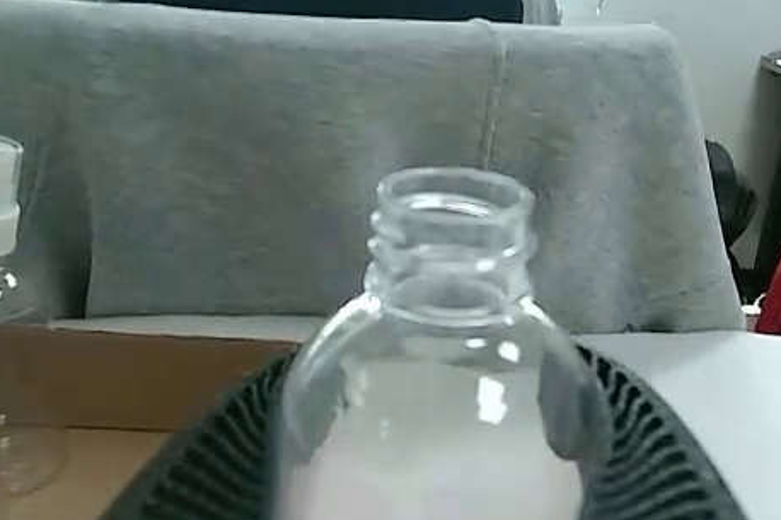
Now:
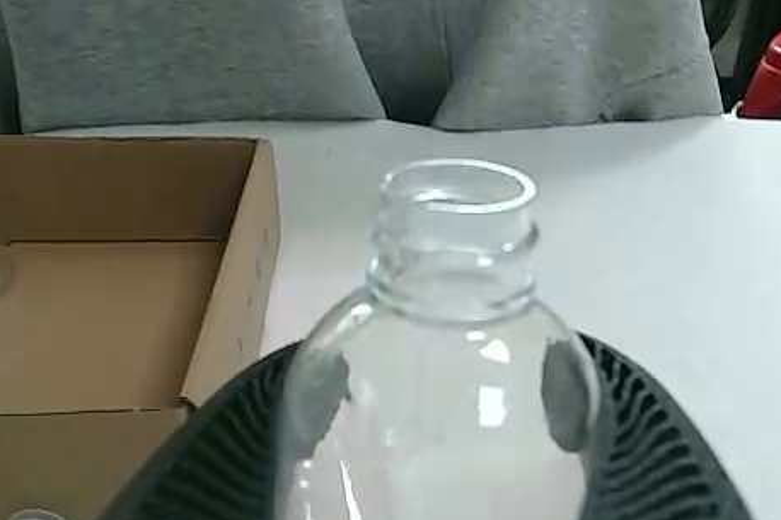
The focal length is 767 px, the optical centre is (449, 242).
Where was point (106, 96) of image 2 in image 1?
[172, 292]
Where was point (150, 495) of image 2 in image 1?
on the gripper
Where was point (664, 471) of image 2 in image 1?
on the gripper
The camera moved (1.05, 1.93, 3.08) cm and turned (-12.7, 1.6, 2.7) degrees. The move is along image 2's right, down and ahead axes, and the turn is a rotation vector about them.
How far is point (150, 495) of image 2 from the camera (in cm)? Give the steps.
In image 1: it moves with the camera, so can't triangulate
Estimated depth ≈ 8.9 cm
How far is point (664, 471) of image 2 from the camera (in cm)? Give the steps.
In image 1: it moves with the camera, so can't triangulate
Estimated depth ≈ 9.6 cm
